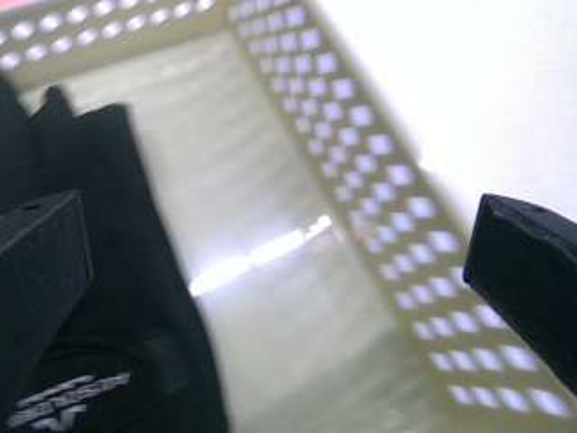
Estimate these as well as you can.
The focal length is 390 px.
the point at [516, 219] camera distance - 2.9 in
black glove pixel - [114, 271]
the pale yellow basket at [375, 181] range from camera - 6.9 in
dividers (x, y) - not in view
